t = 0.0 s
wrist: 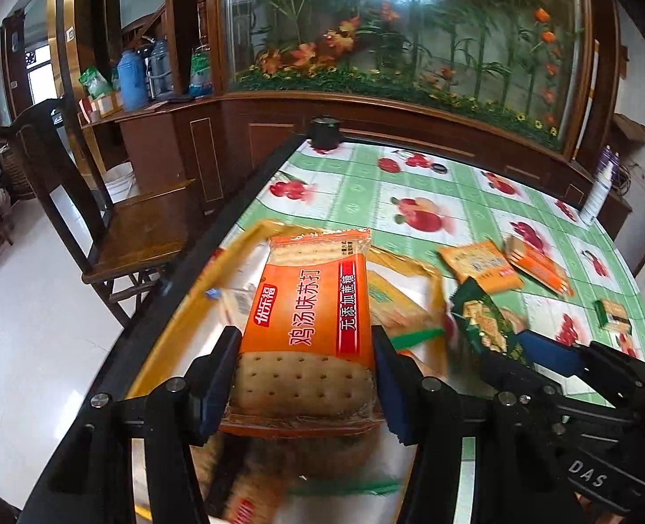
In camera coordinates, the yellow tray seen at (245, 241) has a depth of 24.1 cm.
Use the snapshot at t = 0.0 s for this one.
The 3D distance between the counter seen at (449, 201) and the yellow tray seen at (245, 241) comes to 32.8 cm.
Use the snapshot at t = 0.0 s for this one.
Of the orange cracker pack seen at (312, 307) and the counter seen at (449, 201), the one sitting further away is the counter.
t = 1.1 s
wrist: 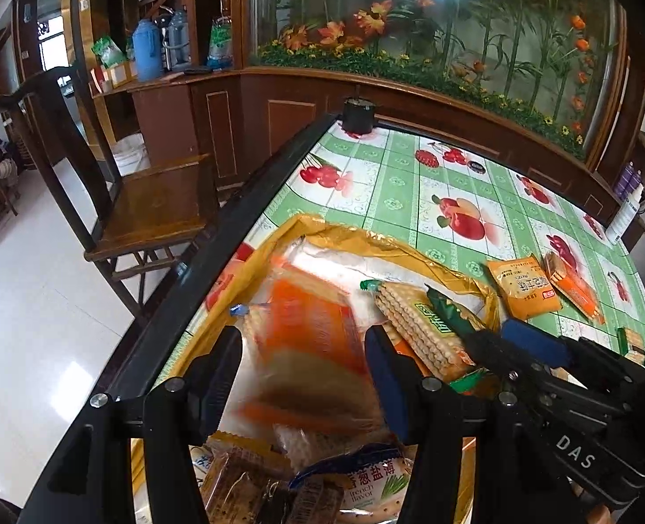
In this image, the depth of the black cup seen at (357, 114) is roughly 42.7 cm.
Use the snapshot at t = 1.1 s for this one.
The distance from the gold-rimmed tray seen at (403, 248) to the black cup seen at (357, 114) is 32.6 cm.
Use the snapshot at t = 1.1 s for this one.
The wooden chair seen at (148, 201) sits 70.9 cm from the camera.
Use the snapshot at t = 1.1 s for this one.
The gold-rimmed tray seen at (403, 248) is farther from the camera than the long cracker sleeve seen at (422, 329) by 6.1 cm.
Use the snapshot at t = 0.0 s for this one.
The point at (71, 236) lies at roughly 48.9 cm from the camera.
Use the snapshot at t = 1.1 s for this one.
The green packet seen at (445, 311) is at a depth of 15.9 cm.
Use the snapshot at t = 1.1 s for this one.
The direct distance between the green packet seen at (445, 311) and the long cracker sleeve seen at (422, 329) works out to 2.1 cm.
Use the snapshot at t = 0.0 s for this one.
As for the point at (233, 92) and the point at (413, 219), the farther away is the point at (233, 92).
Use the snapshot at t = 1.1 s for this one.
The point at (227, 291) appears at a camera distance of 16.3 cm.
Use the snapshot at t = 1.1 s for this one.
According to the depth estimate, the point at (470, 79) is 84.0 cm from the camera.
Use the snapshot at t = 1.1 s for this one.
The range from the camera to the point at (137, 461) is 9.2 cm.
